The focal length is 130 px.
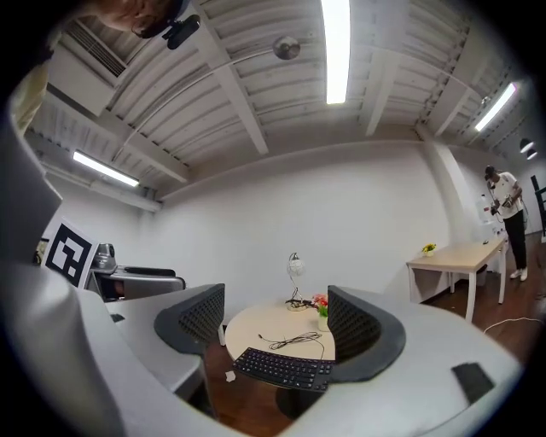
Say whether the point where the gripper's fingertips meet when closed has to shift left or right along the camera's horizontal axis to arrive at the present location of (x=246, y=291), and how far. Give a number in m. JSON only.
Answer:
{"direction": "left", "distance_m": 0.403}

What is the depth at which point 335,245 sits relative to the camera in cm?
150.4

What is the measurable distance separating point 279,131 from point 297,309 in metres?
2.29

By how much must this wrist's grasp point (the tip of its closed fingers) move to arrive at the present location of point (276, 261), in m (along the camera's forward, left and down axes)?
(1.531, -0.029, 0.502)

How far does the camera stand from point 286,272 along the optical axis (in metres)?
1.58

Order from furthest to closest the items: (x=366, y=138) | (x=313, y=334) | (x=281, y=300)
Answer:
(x=366, y=138) → (x=281, y=300) → (x=313, y=334)

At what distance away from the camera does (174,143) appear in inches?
64.25

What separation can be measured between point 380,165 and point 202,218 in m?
3.00

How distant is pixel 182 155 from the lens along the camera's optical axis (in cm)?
192.3

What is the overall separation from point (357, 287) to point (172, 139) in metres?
3.43

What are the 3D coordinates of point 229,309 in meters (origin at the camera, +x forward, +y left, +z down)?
(1.660, 0.701, 1.370)

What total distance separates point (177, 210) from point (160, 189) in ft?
2.92

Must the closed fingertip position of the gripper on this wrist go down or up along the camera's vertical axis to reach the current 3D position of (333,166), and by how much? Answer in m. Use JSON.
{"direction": "up", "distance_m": 0.819}

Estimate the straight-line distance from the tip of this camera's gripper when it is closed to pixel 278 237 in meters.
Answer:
1.60

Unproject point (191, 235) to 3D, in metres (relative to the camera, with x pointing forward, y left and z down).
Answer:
(2.041, 1.486, 0.296)

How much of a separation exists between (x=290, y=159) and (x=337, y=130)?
94.0cm

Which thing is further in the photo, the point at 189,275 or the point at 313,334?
the point at 189,275

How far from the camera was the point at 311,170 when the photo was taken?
1770mm

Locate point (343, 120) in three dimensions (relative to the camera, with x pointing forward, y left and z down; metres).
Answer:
(1.633, -1.102, -1.596)

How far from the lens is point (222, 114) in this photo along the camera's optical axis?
1403 mm

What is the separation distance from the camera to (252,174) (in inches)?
77.81

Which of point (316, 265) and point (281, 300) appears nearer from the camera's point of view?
point (281, 300)

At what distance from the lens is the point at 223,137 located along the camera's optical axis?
1.79 metres

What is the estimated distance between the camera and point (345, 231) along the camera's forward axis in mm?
1506

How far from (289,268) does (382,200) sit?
1.63m

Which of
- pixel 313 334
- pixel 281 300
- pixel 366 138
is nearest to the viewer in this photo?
pixel 313 334

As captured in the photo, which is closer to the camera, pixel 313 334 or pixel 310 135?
pixel 313 334
